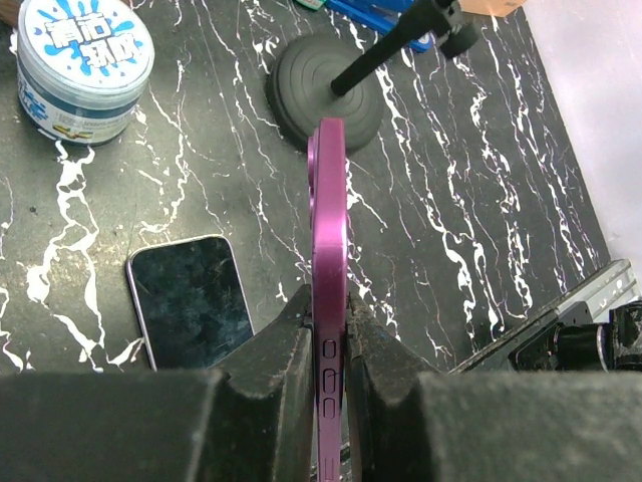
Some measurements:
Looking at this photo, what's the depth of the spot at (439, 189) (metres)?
0.480 meters
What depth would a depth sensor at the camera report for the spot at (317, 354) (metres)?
0.107 meters
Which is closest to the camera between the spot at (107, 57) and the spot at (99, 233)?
the spot at (107, 57)
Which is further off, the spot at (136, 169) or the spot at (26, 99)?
the spot at (136, 169)
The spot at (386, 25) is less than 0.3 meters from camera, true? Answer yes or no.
no
